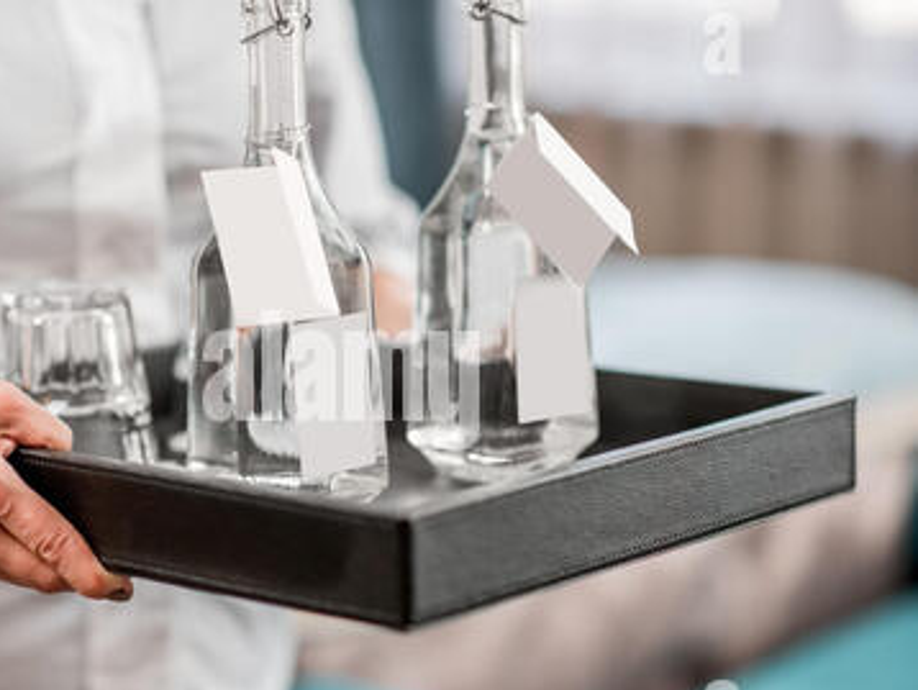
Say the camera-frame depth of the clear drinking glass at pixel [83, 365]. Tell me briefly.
Somewhere near 5.0 ft.

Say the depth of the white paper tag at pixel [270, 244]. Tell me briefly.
Somewhere near 4.4 ft.

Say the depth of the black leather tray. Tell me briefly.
Somewhere near 4.2 ft.

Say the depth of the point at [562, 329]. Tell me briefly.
Somewhere near 4.7 ft.

